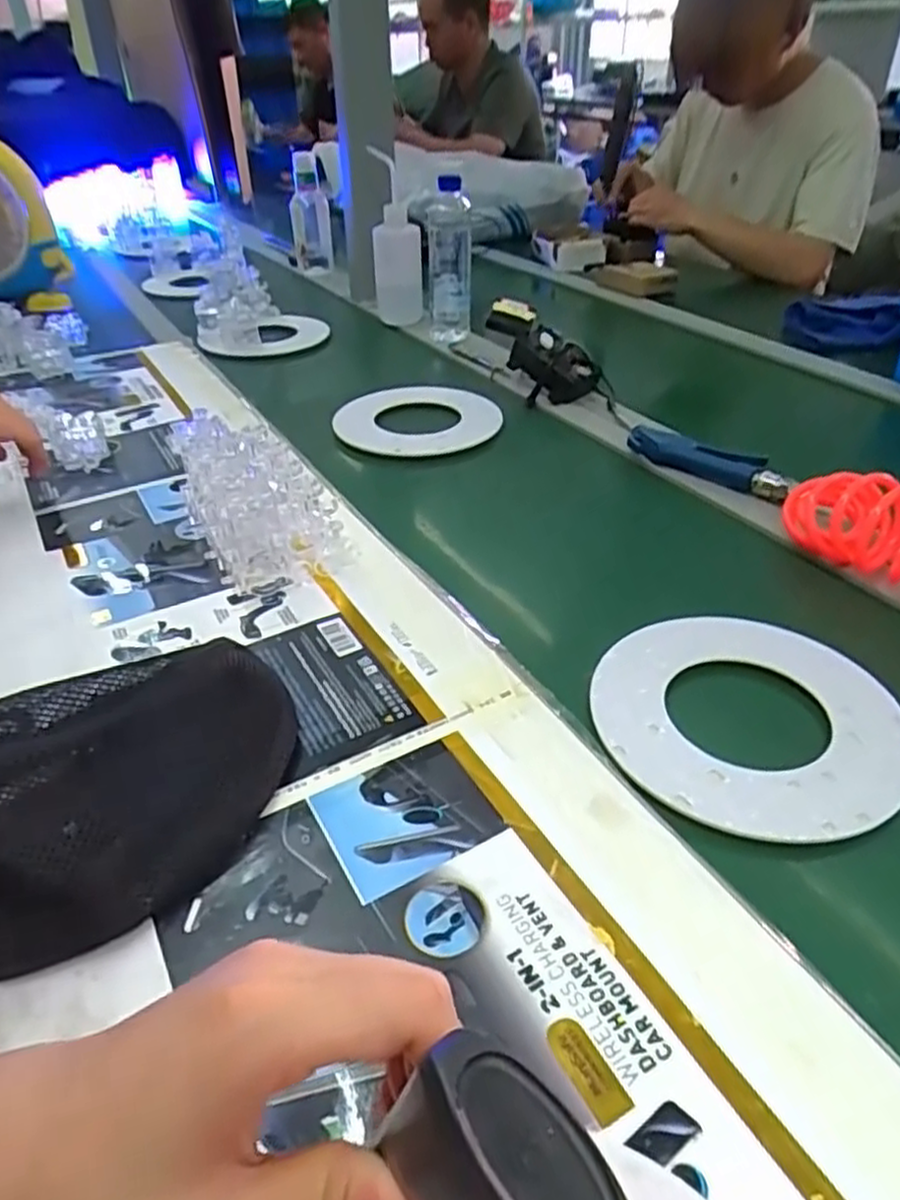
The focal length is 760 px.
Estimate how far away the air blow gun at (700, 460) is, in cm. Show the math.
Edges: (628, 435), (792, 488)
Actual size ≈ 17.5 cm
Apparent size = √((792 - 628)² + (488 - 435)²) = 172 px
Distance from the camera = focal length · actual size / apparent size = 760 · 17.5 / 172 = 77.3 cm
